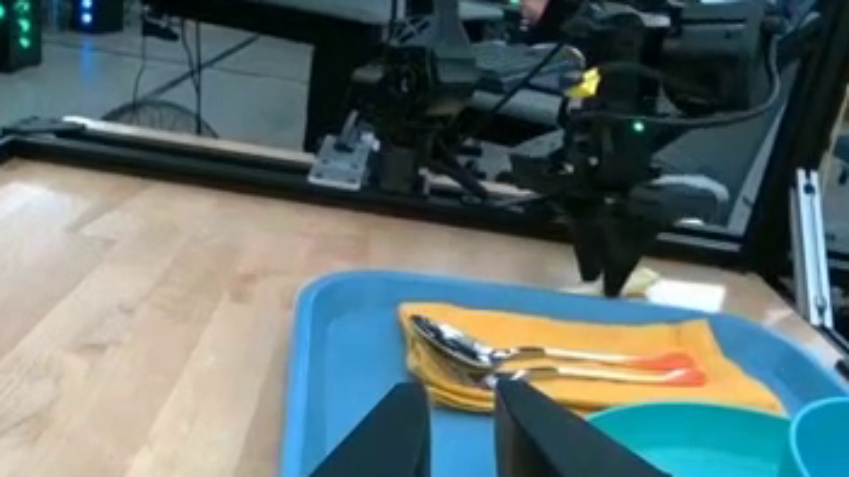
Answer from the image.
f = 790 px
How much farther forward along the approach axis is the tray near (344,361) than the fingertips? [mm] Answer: around 331 mm
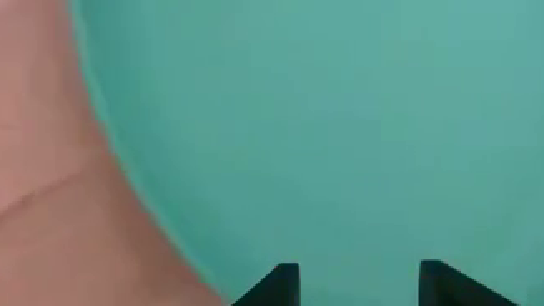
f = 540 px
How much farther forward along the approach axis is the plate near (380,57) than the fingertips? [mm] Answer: around 112 mm
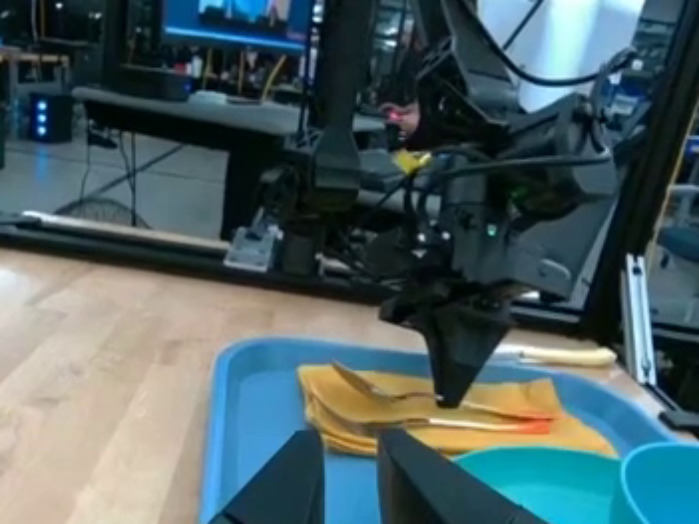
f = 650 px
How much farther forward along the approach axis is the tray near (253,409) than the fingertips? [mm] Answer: around 338 mm
